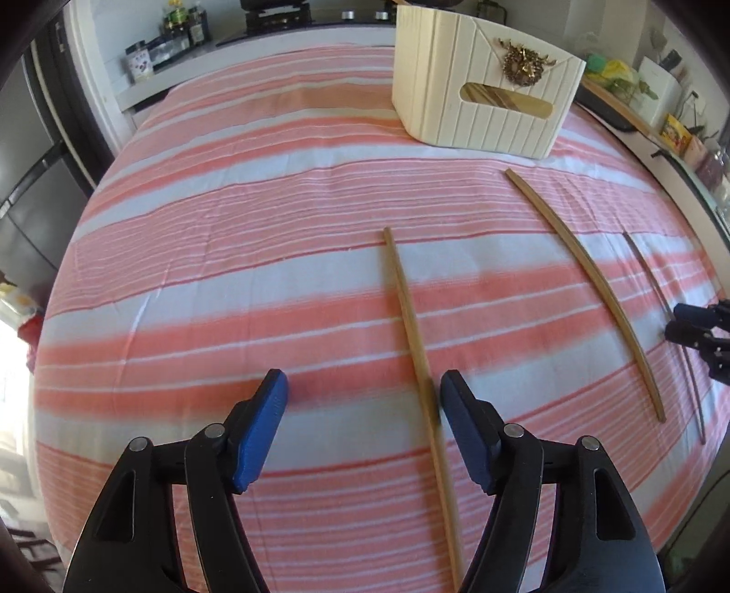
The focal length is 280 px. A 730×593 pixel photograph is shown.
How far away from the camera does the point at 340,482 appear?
0.328ft

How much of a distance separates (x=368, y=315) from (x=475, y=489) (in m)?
0.098

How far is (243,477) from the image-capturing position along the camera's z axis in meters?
0.063

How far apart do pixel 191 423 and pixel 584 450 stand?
0.518ft

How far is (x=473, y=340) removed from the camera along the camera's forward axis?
0.131 meters

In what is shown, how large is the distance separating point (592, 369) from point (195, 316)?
22.8 centimetres

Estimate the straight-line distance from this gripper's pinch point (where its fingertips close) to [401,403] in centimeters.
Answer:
2.4

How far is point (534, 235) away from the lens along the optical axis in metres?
0.166

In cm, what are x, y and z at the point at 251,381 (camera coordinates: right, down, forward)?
(-5.1, 3.7, 12.0)

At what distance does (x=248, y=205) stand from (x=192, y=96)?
14.60 inches

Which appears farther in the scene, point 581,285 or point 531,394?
point 581,285

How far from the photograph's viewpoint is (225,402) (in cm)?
11.4

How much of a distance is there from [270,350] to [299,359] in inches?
0.60

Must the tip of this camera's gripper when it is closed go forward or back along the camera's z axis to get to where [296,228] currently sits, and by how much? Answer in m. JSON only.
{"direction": "forward", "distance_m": 0.032}

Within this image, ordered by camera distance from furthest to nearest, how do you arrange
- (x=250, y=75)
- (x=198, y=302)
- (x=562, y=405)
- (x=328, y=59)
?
(x=328, y=59), (x=250, y=75), (x=198, y=302), (x=562, y=405)

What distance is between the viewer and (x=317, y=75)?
306mm

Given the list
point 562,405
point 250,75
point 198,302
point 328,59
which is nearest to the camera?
point 562,405

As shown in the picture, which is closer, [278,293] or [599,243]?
[278,293]

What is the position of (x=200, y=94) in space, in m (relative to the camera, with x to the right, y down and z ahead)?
(-0.266, -0.339, 0.309)

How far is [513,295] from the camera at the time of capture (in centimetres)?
14.4

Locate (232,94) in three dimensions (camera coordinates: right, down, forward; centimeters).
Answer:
(-18.4, -29.5, 28.8)

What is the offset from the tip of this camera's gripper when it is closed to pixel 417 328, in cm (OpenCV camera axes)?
(2.6, -2.2, 0.3)

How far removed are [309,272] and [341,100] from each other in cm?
23.2

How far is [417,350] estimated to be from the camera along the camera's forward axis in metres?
0.129

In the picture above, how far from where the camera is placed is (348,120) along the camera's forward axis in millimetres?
227

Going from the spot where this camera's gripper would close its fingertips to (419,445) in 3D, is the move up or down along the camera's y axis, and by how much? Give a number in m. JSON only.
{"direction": "down", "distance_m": 0.027}

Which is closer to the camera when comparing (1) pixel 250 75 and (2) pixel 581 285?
(2) pixel 581 285
